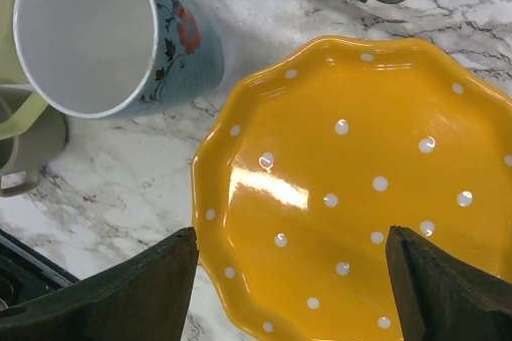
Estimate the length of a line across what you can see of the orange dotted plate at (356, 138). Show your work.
Physical size ≈ 19.4 cm
Opposite edges: (223, 302), (509, 99)
Apparent size = √((509 − 223)² + (302 − 99)²) = 351 px
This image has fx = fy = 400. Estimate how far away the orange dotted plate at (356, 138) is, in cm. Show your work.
Distance = focal length × physical size ÷ apparent size = 400 × 19.4 ÷ 351 = 22.1 cm
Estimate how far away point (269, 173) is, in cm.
23.5
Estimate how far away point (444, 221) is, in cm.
21.6
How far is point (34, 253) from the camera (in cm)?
35.5
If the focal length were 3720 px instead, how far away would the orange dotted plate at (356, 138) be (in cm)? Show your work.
Distance = focal length × physical size ÷ apparent size = 3720 × 19.4 ÷ 351 = 205.6 cm
